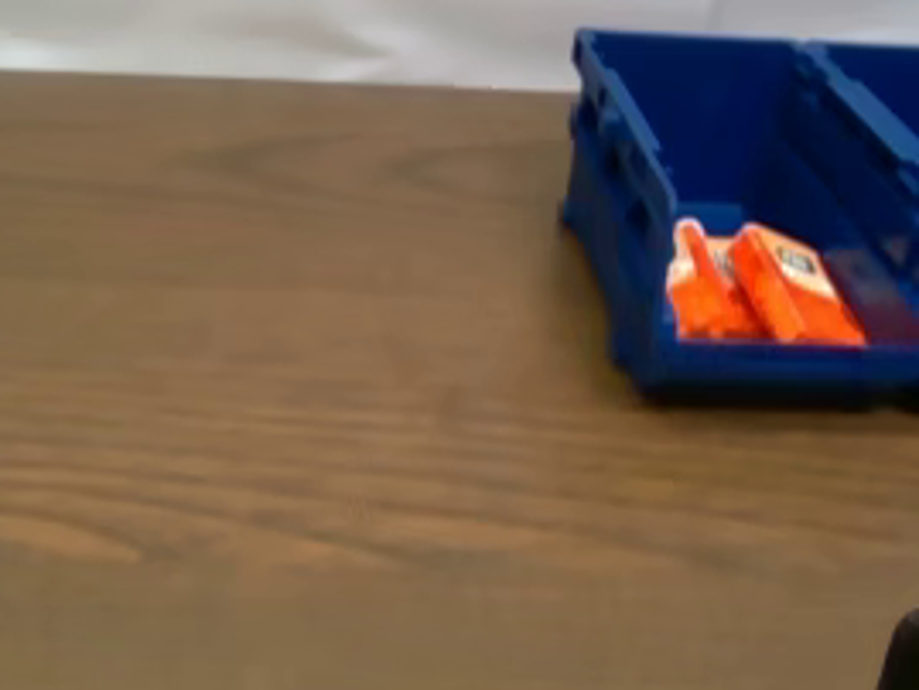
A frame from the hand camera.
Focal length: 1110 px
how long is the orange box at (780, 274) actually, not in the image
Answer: 48 mm.
